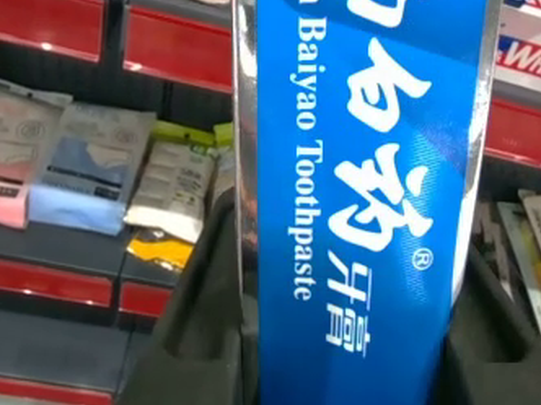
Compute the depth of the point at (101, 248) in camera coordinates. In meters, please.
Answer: Close to 0.701 meters.
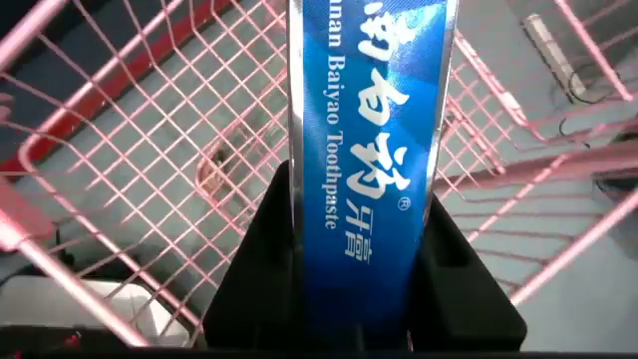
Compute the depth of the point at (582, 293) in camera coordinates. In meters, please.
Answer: Close to 1.094 meters.
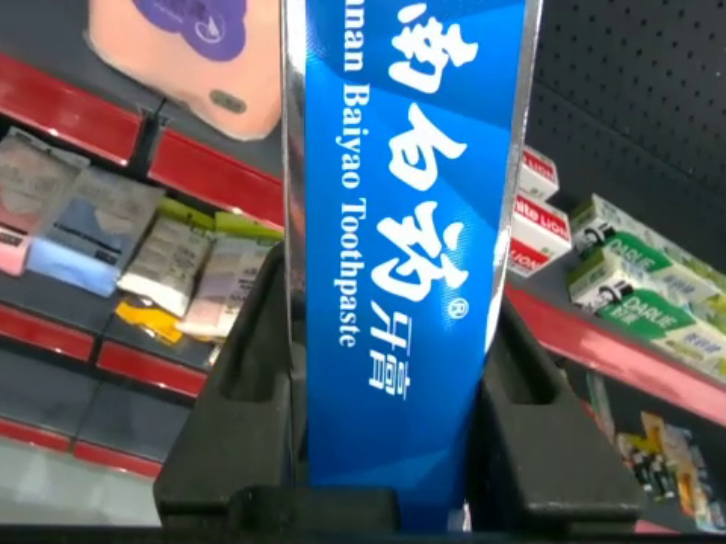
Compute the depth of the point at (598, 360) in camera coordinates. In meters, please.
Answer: Close to 0.516 meters.
